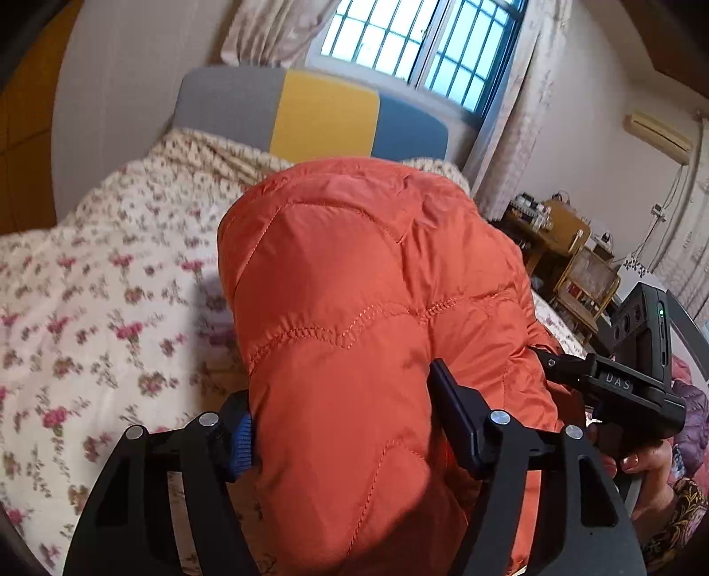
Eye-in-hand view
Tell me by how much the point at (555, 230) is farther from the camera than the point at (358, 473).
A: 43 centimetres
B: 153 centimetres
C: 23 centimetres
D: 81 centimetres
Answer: B
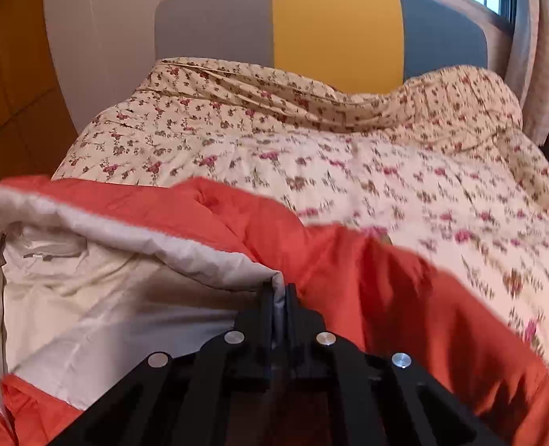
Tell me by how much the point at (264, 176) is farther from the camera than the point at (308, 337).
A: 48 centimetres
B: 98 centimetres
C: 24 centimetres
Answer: C
